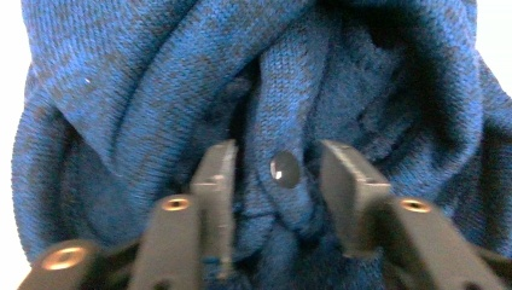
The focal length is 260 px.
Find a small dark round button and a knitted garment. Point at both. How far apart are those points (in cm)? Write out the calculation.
Small dark round button: at (285, 169), depth ≈ 9.4 cm
Knitted garment: at (166, 76), depth ≈ 9.1 cm
Difference across the image ≈ 5.3 cm
Depth difference = 9.4 - 9.1 = 0.3 cm
Total distance = √(difference across the image² + depth difference²) = √(5.3² + 0.3²) = 5.3 cm
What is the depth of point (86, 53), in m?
0.097
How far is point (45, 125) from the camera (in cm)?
9.3
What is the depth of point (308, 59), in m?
0.101
